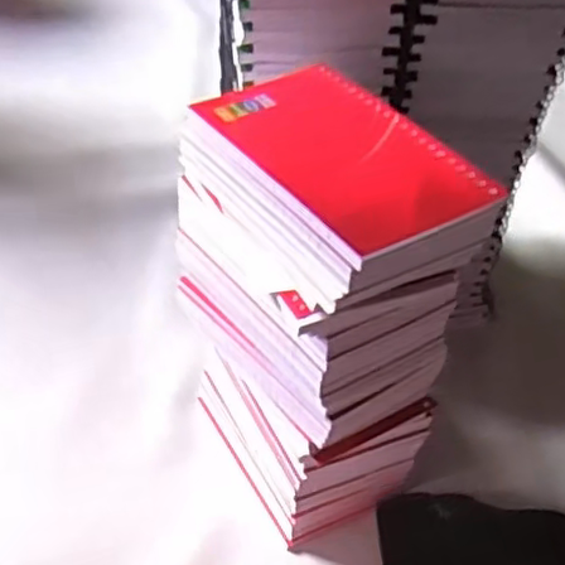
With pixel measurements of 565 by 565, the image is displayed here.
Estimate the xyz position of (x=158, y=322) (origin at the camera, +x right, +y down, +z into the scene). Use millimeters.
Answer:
(-96, 31, 595)

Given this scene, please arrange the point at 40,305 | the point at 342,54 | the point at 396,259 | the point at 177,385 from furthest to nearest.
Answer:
1. the point at 40,305
2. the point at 177,385
3. the point at 342,54
4. the point at 396,259

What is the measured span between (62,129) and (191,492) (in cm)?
44.8

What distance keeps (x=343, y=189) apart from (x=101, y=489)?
273mm

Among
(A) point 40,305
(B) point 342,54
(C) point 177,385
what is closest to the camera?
(B) point 342,54

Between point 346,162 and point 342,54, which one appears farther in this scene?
point 342,54

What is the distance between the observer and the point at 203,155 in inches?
15.04

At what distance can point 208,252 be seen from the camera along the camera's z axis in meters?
0.412

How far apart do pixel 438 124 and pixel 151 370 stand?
0.836 ft

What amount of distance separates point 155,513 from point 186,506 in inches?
0.77

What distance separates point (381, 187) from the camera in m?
0.334

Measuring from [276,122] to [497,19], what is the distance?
158 millimetres

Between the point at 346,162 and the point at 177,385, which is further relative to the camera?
the point at 177,385

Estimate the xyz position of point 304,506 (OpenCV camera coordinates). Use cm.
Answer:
(1.2, 12.7, 43.3)

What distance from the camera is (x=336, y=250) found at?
315 millimetres

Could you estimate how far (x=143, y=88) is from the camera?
85.5 centimetres

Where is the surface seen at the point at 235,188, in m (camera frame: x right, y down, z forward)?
(-0.022, -0.042, 0.365)

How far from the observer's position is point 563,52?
0.468 metres

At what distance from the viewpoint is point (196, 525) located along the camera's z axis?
18.31 inches

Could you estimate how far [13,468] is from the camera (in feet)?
1.637

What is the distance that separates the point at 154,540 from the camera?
0.458 metres

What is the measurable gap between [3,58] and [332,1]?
55.6 cm

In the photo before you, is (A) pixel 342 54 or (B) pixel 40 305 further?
(B) pixel 40 305
